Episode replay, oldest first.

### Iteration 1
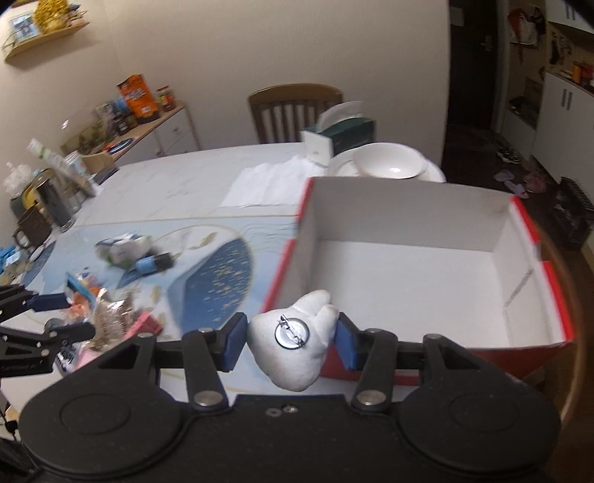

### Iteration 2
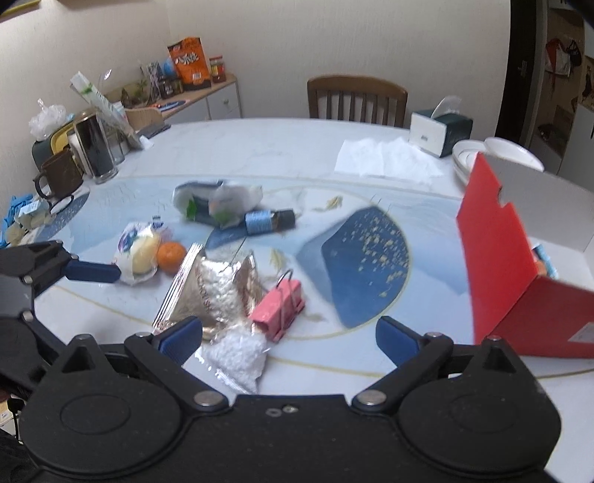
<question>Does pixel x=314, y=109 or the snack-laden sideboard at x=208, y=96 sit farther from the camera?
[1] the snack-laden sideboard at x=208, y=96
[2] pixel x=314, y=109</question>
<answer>[2] pixel x=314, y=109</answer>
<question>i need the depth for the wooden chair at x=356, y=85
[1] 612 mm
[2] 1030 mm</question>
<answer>[2] 1030 mm</answer>
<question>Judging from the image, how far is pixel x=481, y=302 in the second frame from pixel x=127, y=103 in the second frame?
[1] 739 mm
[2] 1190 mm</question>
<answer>[2] 1190 mm</answer>
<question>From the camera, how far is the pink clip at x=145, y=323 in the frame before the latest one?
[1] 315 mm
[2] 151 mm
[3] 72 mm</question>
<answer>[1] 315 mm</answer>
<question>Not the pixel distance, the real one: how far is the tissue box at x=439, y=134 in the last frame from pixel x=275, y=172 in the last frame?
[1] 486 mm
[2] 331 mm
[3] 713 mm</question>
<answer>[2] 331 mm</answer>
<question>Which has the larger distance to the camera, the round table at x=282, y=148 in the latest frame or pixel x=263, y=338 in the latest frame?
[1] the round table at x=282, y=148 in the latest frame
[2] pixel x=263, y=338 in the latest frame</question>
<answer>[1] the round table at x=282, y=148 in the latest frame</answer>
